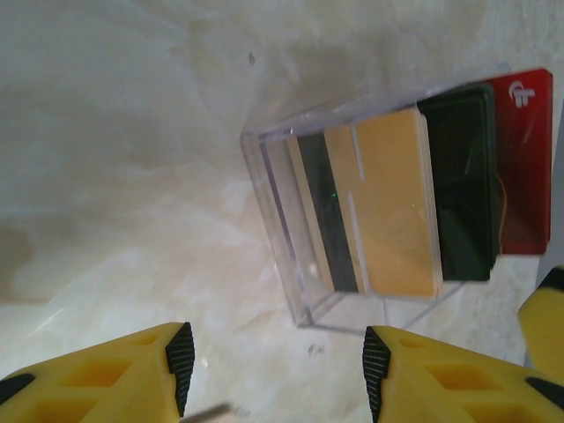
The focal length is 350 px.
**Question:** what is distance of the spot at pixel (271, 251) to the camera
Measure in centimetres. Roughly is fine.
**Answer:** The camera is 17 cm from the spot at pixel (271, 251).

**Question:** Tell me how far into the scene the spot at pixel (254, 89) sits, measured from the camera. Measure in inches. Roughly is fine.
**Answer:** Depth: 6 in.

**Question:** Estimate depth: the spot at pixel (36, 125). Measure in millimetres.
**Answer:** Roughly 103 mm.

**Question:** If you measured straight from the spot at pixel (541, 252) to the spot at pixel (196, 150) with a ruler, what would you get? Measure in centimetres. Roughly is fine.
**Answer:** They're about 17 cm apart.

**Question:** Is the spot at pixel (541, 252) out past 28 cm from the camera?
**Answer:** no

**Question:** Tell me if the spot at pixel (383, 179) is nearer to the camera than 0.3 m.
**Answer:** yes

